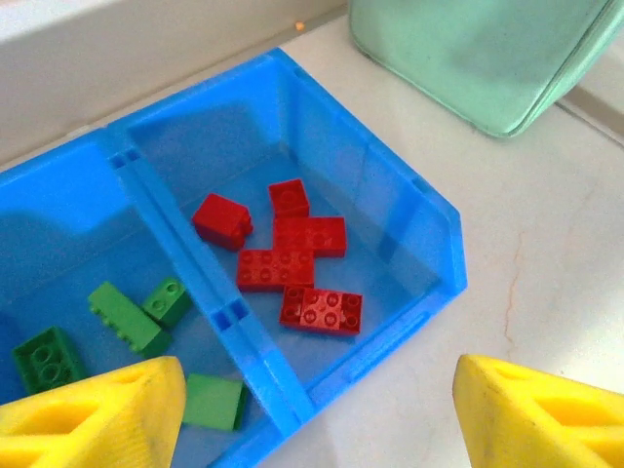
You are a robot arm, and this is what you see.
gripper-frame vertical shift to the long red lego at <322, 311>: 11 centimeters down
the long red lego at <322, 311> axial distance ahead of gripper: 17 centimeters
